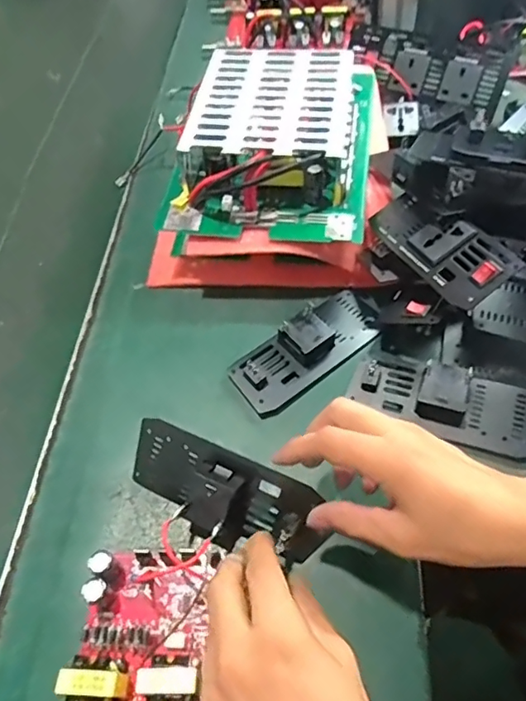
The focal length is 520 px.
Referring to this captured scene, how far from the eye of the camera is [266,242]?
0.451 metres

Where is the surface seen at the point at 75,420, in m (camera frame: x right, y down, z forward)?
(-0.152, 0.057, 0.426)

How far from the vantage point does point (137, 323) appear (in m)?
0.487

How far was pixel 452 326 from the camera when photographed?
0.445m

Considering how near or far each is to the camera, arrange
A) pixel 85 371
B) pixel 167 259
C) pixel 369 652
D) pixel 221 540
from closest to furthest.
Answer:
pixel 369 652, pixel 221 540, pixel 85 371, pixel 167 259

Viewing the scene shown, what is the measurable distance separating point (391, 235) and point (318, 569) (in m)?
0.277

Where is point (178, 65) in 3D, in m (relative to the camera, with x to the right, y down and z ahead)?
(-0.115, -0.387, 0.712)

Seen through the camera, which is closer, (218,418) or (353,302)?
(218,418)

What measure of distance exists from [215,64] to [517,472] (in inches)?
17.84

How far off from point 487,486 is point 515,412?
13.1 cm

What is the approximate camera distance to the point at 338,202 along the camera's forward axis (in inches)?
18.03

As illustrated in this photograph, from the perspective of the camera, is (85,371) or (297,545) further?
(85,371)

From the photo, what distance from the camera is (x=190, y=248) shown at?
18.10 inches

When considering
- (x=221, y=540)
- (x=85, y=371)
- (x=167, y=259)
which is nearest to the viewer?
(x=221, y=540)

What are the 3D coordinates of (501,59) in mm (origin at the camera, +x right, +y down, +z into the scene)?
(255, -311, 560)

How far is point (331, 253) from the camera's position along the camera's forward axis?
461 millimetres

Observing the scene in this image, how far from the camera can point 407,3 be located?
1.953 feet

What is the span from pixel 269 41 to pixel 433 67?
0.246m

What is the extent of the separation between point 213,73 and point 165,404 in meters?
0.320

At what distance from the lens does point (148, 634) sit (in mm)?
335

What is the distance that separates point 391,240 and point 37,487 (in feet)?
1.150

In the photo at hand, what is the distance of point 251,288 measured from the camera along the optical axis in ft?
1.628

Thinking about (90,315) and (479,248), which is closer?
(479,248)
